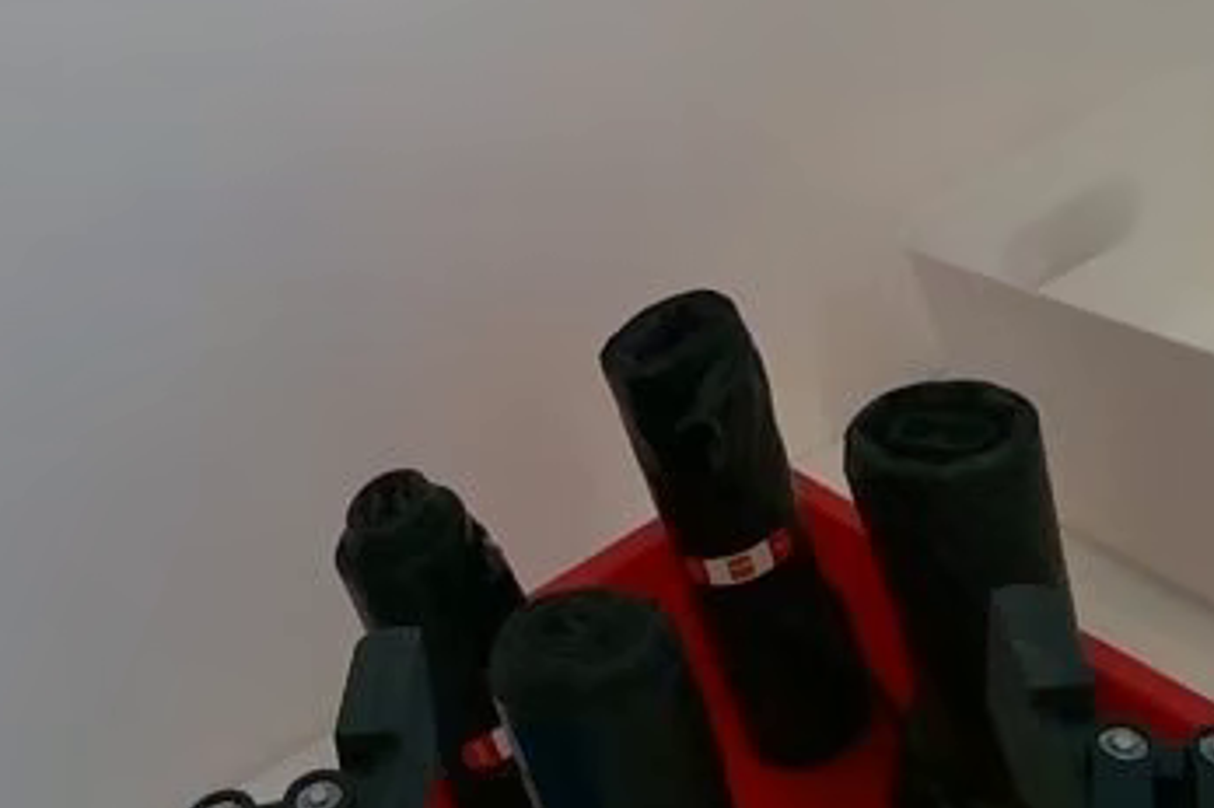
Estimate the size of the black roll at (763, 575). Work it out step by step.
True size ≈ 15.8 cm
Edge pixels: (657, 303), (832, 753)
Size in the image = √((832 − 657)² + (753 − 303)²) = 483 px
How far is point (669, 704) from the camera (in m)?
0.28
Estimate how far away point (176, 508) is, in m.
0.50
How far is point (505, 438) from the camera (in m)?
0.56
